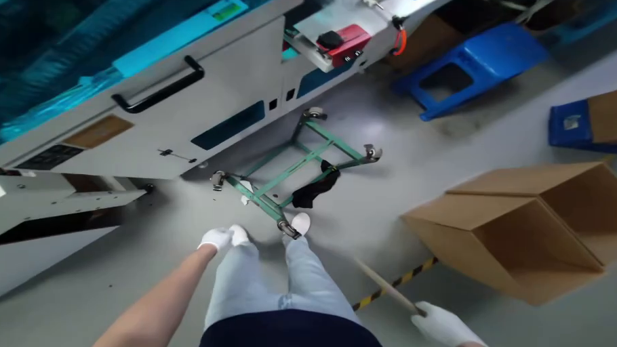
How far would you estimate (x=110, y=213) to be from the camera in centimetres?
115.9

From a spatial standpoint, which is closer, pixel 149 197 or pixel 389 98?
pixel 149 197

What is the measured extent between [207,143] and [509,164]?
6.959 feet

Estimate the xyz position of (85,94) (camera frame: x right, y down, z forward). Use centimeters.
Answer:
(-51.5, -24.5, 40.0)

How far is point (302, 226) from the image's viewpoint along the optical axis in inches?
50.51

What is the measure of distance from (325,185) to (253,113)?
714 mm

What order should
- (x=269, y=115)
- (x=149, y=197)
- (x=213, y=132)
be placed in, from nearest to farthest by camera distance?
(x=213, y=132), (x=269, y=115), (x=149, y=197)

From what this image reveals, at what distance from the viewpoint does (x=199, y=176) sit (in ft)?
4.066

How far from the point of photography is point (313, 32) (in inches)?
22.33

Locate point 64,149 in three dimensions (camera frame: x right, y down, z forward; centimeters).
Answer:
(-56.6, -7.3, 39.6)

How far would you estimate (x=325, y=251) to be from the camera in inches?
54.37

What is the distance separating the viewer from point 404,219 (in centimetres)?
145.7

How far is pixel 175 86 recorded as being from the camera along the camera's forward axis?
39.5cm

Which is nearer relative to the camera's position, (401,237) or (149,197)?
(149,197)

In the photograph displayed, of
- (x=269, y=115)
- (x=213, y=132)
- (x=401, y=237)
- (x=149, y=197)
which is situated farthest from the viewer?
(x=401, y=237)

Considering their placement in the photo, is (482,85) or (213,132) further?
(482,85)

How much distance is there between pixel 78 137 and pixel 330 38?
680 mm

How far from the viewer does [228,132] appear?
0.978m

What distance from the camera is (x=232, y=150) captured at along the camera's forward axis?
1.237 meters

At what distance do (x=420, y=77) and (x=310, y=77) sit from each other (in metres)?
0.799

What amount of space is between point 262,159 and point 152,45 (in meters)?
0.958

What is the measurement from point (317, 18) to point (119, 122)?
0.627m

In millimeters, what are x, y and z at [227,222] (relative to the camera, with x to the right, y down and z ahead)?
(-515, 409, 1301)
